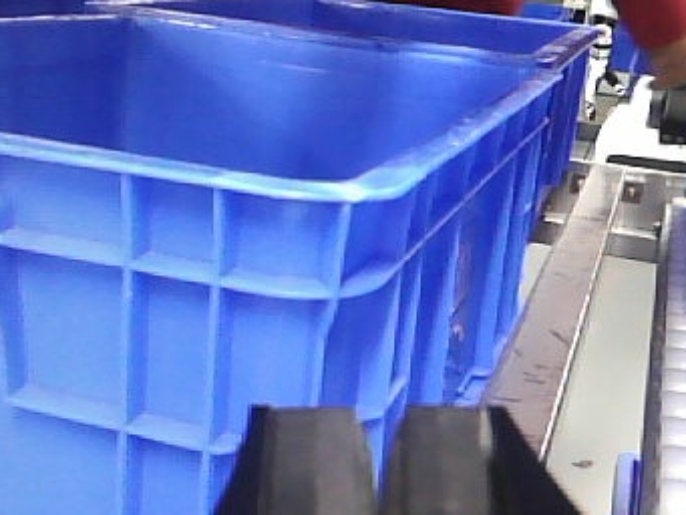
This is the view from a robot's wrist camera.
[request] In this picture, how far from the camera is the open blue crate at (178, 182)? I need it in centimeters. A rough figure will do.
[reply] 26 cm
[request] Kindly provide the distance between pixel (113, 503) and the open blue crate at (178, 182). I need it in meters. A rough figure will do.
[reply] 0.10 m
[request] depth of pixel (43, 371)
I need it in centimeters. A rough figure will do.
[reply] 29 cm
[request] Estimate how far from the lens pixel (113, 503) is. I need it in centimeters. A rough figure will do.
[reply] 30 cm
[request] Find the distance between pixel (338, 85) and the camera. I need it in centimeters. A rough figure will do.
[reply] 66 cm
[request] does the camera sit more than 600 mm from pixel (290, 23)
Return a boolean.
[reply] true
